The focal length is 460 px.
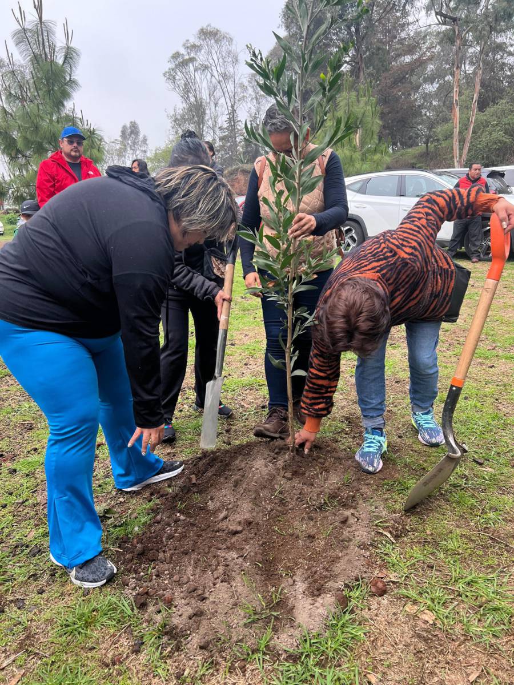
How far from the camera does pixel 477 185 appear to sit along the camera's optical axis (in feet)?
7.83

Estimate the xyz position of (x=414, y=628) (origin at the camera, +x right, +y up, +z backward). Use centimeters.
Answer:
(58, -106, -172)

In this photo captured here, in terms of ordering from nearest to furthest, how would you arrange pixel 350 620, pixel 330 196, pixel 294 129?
pixel 350 620 < pixel 294 129 < pixel 330 196

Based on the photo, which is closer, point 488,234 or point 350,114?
point 350,114

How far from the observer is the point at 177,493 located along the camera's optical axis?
99.4 inches

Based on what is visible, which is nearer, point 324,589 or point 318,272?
point 324,589

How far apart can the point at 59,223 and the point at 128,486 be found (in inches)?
61.3

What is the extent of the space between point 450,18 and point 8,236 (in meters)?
22.1

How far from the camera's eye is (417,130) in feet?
105

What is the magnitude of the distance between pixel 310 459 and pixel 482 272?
6.62m

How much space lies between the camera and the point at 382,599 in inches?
72.2

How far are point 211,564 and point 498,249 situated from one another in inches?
76.2

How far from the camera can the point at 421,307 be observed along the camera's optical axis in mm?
2365

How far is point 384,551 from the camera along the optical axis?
6.72 feet

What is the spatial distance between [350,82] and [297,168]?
53.9 ft

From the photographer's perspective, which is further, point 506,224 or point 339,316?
point 506,224

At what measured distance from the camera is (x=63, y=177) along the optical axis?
5.00 m

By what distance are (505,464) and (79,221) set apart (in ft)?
8.36

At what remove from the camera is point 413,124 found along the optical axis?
103ft

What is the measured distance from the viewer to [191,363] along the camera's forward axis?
15.4 feet

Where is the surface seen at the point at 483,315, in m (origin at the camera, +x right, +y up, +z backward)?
(1.03, 0.12, -2.10)

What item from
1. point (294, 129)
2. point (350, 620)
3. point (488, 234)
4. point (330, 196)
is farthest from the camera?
point (488, 234)

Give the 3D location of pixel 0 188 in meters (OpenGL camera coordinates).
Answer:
(-5.31, 3.19, -9.62)
